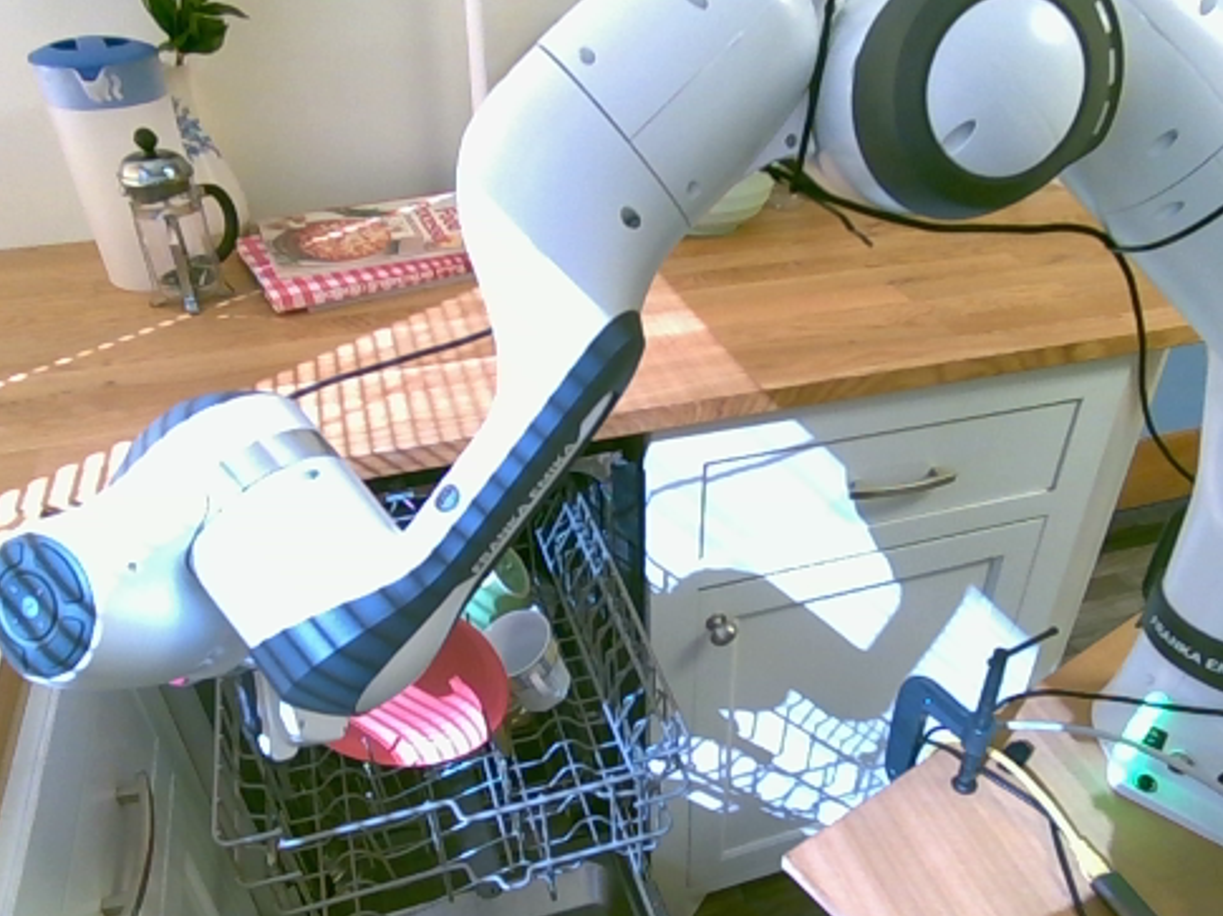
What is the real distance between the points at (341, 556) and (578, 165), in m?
0.211
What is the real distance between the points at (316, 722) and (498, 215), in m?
0.380
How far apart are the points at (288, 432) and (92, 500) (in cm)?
9.5
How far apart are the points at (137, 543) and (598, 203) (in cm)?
26.4
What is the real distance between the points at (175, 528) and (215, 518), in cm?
1.9
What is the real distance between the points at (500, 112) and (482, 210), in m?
0.040
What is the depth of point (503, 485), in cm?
45.4
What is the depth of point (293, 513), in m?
0.479
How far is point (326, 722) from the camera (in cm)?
67.4
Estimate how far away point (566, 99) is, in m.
0.406
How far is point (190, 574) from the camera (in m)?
0.506
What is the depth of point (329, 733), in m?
0.676
